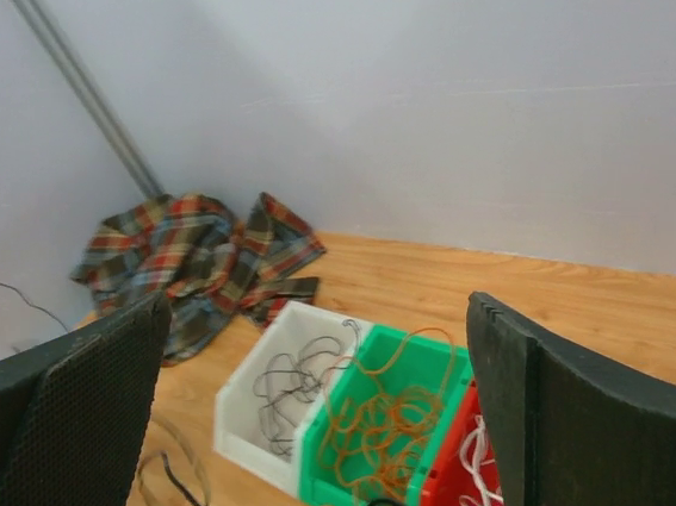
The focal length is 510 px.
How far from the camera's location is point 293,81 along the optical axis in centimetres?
63.8

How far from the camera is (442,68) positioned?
1.725ft

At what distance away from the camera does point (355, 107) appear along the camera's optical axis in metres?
0.621

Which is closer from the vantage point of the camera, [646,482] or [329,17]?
[646,482]

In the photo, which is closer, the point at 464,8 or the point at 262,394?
the point at 464,8

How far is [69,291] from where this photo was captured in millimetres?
894

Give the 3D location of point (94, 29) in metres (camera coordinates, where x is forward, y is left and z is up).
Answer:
(0.753, 0.363, 0.336)

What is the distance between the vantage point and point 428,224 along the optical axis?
701mm

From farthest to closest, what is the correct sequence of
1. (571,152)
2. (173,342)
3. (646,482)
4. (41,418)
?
(173,342) > (571,152) > (41,418) > (646,482)

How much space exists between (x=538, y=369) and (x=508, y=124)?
488 mm

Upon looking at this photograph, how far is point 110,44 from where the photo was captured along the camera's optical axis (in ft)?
2.504

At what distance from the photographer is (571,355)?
0.096m

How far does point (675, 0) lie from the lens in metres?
0.388

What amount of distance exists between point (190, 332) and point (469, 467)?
438 mm

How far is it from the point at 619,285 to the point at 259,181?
530 millimetres

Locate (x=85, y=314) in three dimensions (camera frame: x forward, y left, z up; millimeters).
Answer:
(920, 452, -111)

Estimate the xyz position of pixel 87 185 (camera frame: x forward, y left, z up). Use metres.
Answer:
(0.894, 0.438, 0.120)

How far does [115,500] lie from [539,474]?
9.0 cm

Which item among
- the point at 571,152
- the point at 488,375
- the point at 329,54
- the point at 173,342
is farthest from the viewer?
the point at 173,342

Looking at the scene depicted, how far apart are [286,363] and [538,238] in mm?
340

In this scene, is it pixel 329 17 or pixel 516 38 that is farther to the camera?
pixel 329 17

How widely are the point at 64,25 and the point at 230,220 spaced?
0.396 m

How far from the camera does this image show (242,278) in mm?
766
